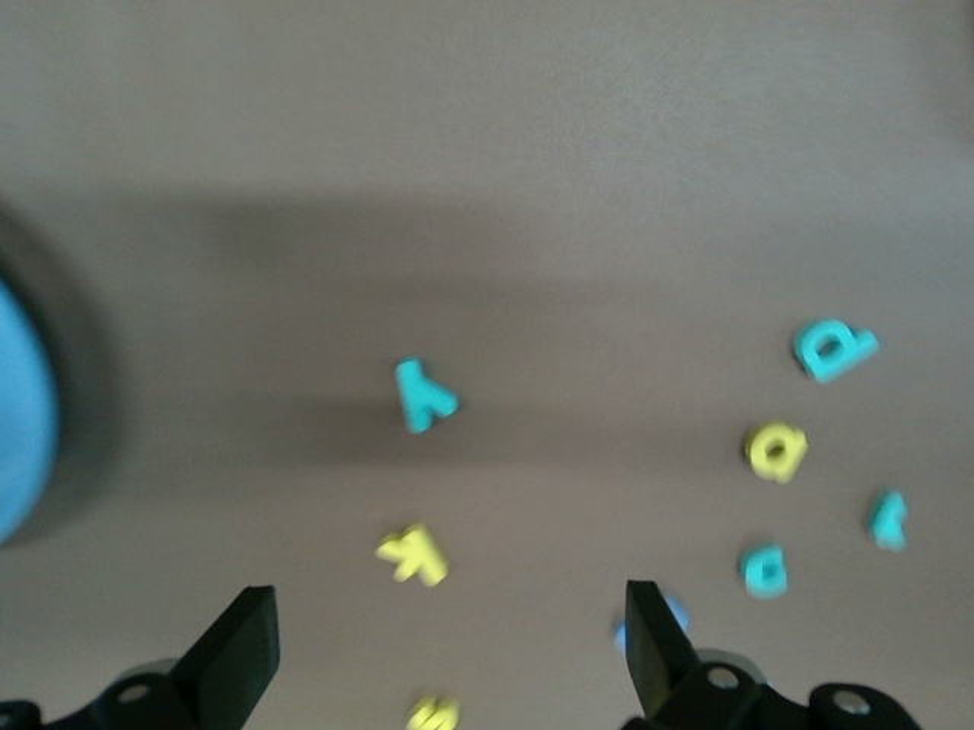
In the wrist camera view, aligning the jaws with the blue plate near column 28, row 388 takes a move of 19.8 cm left and 4.6 cm up.
